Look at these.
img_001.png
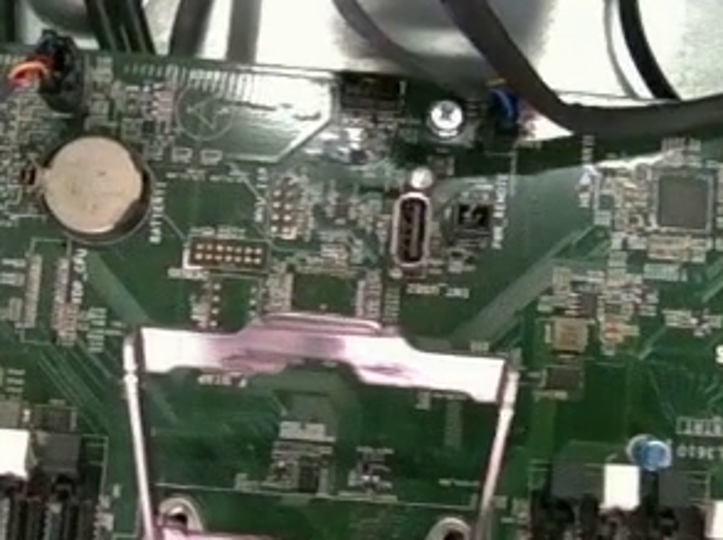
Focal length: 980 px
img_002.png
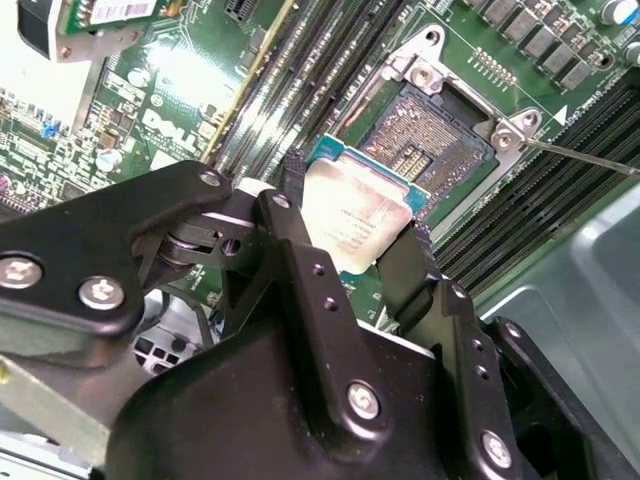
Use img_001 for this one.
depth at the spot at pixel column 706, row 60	22.5 centimetres
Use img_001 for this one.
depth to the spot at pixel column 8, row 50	21.0 centimetres
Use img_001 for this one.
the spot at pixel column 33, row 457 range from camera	18.6 centimetres
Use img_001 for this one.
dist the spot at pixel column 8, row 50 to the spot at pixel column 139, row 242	5.0 centimetres
